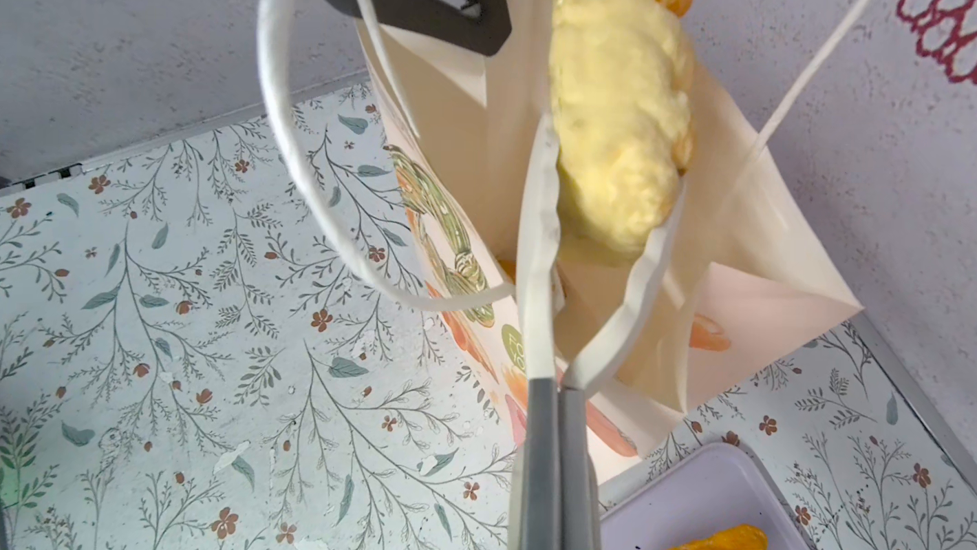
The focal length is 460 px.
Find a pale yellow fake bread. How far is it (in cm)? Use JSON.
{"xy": [616, 111], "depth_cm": 13.1}
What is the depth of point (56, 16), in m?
0.398
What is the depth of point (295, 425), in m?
0.380
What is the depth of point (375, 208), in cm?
45.7
